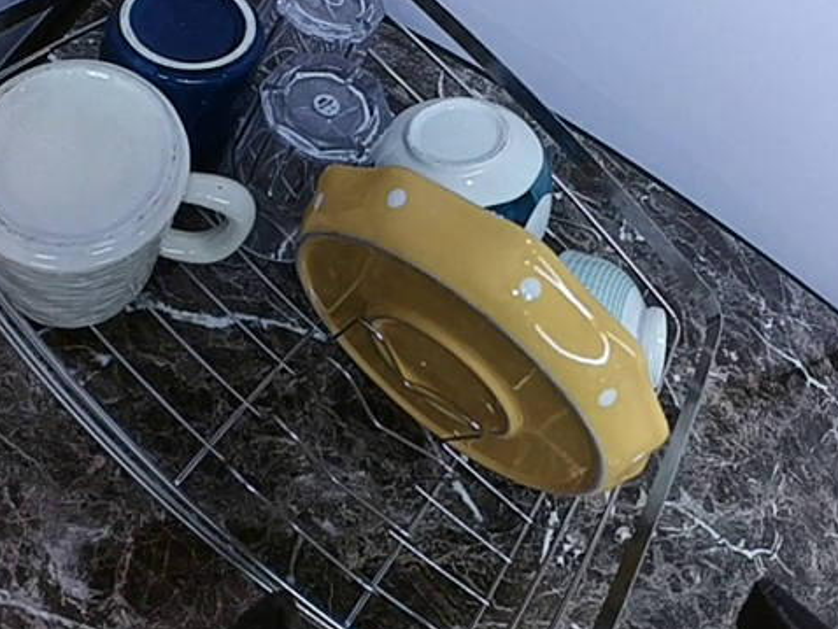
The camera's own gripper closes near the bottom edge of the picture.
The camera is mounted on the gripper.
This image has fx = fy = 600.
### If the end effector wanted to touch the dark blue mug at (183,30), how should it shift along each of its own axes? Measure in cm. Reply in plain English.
To touch the dark blue mug at (183,30), the robot must shift its gripper 15.9 cm to the left, 11.0 cm up and 20.5 cm forward.

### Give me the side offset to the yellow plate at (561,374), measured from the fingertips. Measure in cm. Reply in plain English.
Centering the tool tip on the yellow plate at (561,374) calls for a sideways translation of 1.4 cm to the right.

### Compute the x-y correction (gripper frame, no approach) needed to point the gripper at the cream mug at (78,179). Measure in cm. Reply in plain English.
The alignment correction needed for the cream mug at (78,179) in the tool frame is 16.8 cm to the left and 5.6 cm up.

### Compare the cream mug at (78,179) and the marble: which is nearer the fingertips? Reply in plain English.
Between the marble and the cream mug at (78,179), the end-of-arm tool is nearest to the cream mug.

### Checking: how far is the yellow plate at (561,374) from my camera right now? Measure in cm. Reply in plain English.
From the lens, the yellow plate at (561,374) is about 19.2 cm away.

